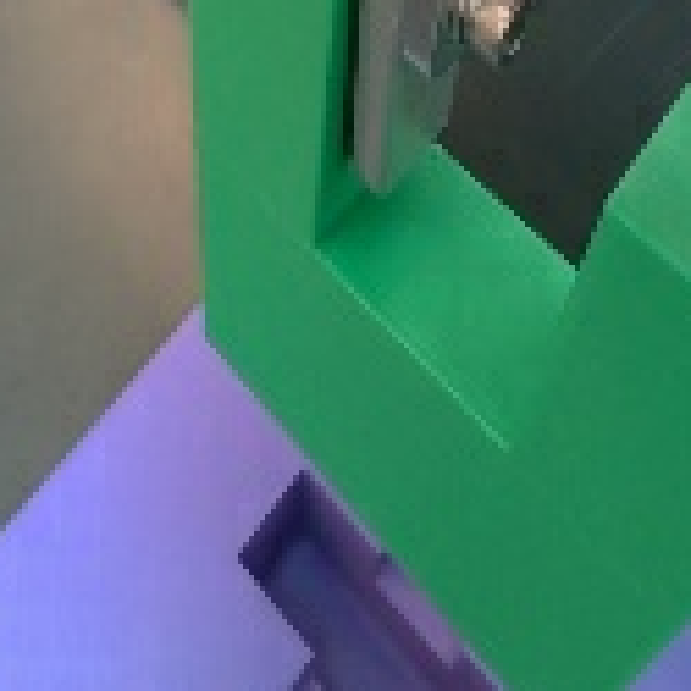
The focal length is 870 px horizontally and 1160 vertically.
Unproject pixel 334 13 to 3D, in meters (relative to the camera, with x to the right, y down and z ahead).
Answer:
(-0.002, -0.034, 0.117)

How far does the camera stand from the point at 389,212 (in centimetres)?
15.4

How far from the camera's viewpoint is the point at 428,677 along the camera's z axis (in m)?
0.323

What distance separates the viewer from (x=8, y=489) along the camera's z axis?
0.351 m

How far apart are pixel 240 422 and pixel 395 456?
0.518 feet

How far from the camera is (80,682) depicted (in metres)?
0.275

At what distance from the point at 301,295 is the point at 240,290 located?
0.064 ft

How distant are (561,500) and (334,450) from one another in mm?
56

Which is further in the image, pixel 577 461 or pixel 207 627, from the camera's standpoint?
pixel 207 627

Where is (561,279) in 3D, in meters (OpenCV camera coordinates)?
(0.037, -0.009, 0.151)

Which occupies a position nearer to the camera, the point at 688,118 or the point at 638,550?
the point at 688,118

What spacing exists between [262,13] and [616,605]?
86 millimetres

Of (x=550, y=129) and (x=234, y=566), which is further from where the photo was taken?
(x=550, y=129)

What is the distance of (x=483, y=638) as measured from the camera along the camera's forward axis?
0.571 feet

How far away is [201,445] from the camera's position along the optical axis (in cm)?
30.9

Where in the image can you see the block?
(544,362)

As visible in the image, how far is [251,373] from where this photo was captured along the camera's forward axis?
189 millimetres

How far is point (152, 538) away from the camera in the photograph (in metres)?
0.295
